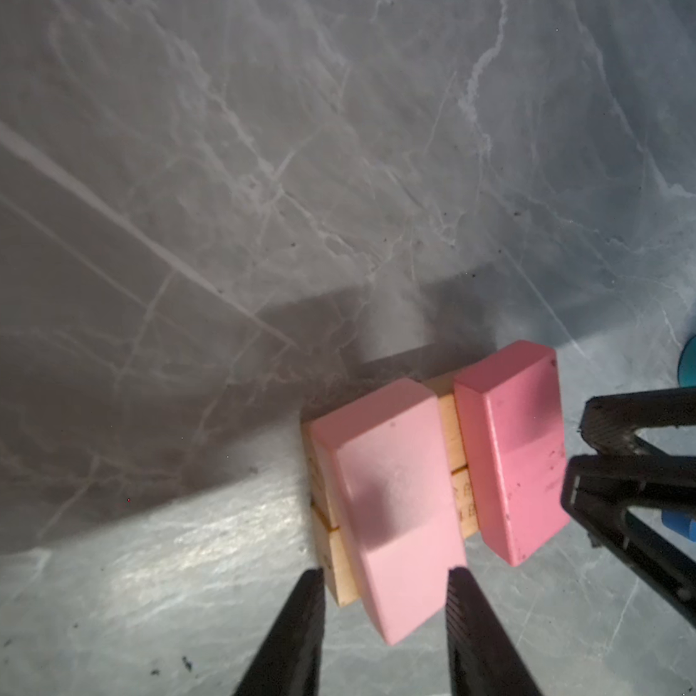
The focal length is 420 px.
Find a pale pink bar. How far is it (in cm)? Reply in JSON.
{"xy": [379, 442], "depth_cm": 9.8}
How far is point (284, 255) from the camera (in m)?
0.107
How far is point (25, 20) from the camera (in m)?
0.076
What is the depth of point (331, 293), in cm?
11.5
